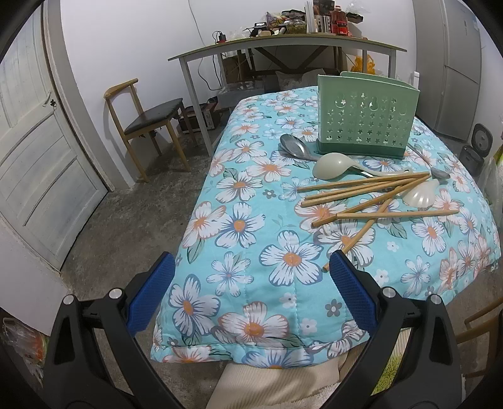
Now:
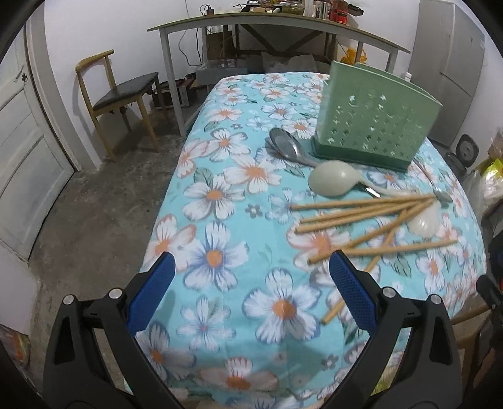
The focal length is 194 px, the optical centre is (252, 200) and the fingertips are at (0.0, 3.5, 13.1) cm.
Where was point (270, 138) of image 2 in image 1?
[281, 143]
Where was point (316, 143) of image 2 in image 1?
[319, 143]
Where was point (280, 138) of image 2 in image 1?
[289, 142]
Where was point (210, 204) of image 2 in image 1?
[236, 191]
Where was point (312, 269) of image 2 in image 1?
[314, 231]
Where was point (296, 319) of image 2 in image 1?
[302, 266]
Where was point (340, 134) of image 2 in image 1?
[335, 132]
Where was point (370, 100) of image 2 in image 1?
[353, 100]
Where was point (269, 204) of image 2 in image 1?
[281, 190]
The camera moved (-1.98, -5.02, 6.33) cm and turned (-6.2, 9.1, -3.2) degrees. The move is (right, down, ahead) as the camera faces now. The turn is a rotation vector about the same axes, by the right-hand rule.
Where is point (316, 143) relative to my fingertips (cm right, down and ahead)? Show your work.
Match in image 1: (319, 143)
Lens distortion: too large to triangulate
Depth ≈ 27.2 cm
Right of the camera ≈ 9.5 cm
Down from the camera ≈ -8.6 cm
From the fingertips = (right, down, depth) - fingertips = (9.5, -8.6, 27.2) - (0.0, 3.5, 13.1) = (9.5, -12.1, 14.1) cm
Would the fingertips close on that exact spot? no
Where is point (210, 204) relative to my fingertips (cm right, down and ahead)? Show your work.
Match in image 1: (236, 191)
Lens distortion: small
With the camera's turn undone = (236, 191) rotated by (6.2, -9.1, 3.2) degrees = (205, 167)
Parallax in y = 167 - 204 = -37 px
Pixels from centre = 167 - 200 = -33 px
Depth = (focal length * move down - pixels from centre * move ahead) / parallax = (194 * (-5.02) - (-33) * 6.33) / (-37) = (-973.88 - (-208.89)) / (-37) = -764.99 / (-37) = 20.7 cm
Right of the camera = (x - centre x) * depth / focal length = (210 - 252) * 20.7 / 194 = -4.5 cm
Down from the camera = (y - centre y) * depth / focal length = (204 - 200) * 20.7 / 194 = 0.4 cm
From the fingertips = (right, down, depth) - fingertips = (-4.5, 0.4, 20.7) - (0.0, 3.5, 13.1) = (-4.5, -3.1, 7.6) cm
Would the fingertips close on that exact spot? no
